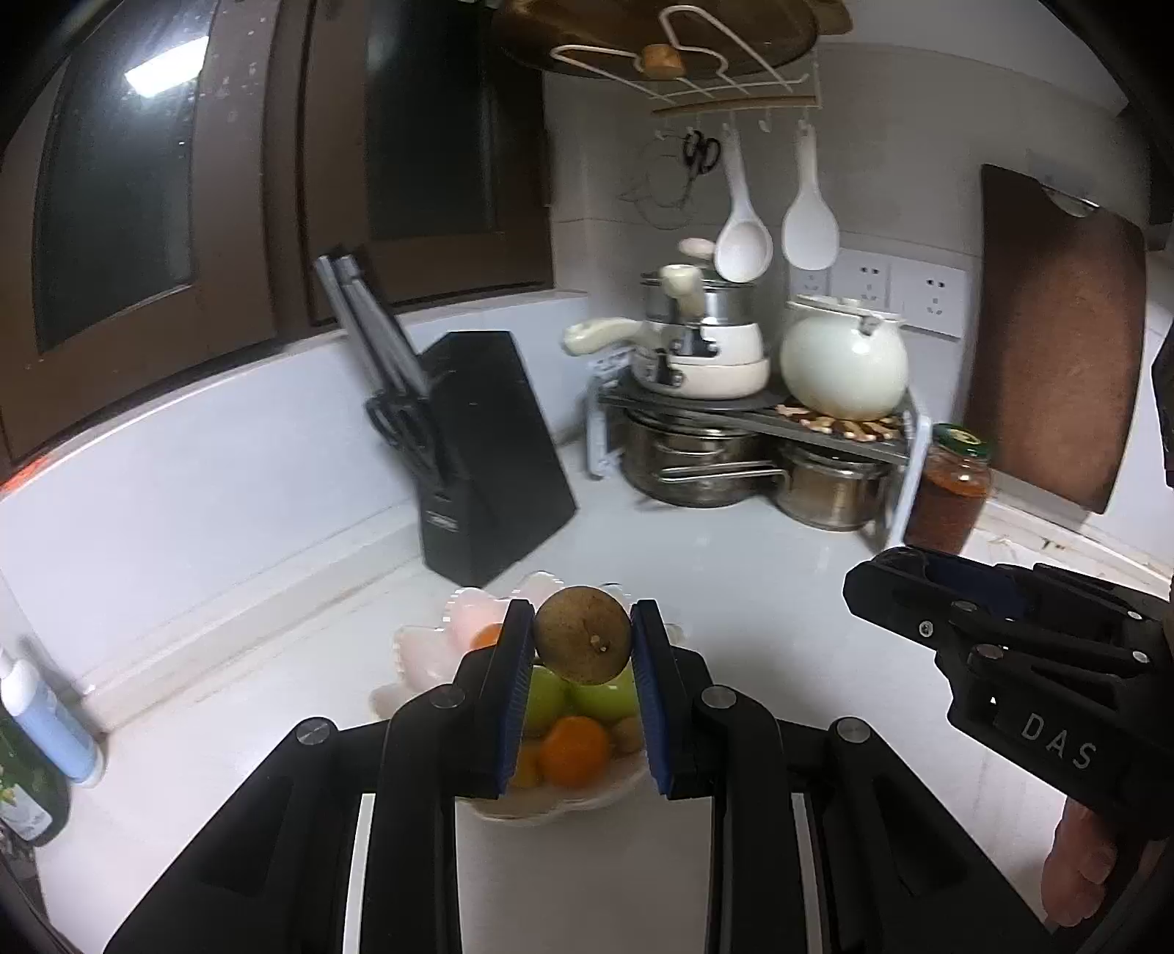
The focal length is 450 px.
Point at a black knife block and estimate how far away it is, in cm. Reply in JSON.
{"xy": [487, 456], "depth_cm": 38.4}
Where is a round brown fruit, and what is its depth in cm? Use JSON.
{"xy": [582, 643], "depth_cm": 10.6}
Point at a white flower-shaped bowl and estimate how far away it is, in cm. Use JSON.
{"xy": [425, 652], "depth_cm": 29.2}
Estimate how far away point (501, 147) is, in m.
0.460
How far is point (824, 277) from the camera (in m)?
0.488
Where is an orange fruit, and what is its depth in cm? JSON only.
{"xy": [574, 750], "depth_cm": 22.8}
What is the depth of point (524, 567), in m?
0.458
